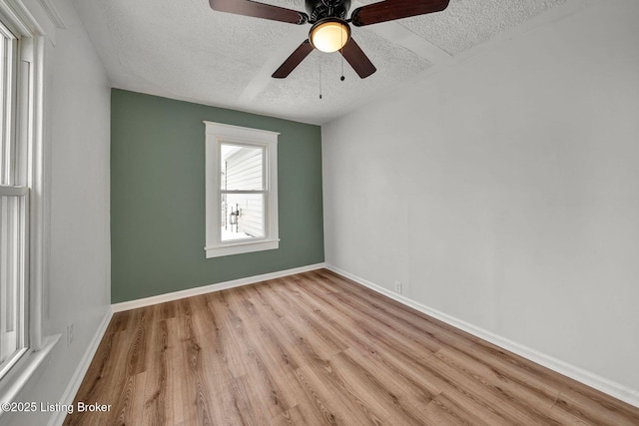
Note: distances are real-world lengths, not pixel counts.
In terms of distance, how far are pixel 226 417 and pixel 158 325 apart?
4.94ft

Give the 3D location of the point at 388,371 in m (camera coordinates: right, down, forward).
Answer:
(0.53, 1.20, 1.77)

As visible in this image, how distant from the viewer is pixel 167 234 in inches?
120

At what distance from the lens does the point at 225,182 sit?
3666 millimetres

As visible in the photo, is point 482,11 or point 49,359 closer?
point 49,359

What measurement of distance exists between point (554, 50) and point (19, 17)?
3.22 m

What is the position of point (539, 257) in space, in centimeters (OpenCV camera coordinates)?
(174, 35, 184)

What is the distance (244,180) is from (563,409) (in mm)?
4223

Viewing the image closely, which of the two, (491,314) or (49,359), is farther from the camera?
(491,314)

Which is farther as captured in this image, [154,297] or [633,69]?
[154,297]

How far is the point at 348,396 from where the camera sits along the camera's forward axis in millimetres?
1548

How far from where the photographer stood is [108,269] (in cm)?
260

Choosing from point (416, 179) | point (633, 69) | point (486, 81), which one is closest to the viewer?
point (633, 69)

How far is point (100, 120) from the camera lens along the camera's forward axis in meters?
2.29

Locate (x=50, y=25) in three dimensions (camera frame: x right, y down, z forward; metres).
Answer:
(-1.49, -1.04, 1.29)

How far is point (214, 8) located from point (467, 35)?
6.24 feet

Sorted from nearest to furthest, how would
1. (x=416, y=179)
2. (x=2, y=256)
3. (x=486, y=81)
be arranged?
(x=2, y=256)
(x=486, y=81)
(x=416, y=179)

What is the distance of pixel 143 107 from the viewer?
288 centimetres

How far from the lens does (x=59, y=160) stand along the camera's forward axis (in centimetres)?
144

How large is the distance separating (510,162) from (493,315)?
1.36 meters

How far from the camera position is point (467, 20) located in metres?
1.72

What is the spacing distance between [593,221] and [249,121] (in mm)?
3857

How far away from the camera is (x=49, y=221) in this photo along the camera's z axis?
130cm
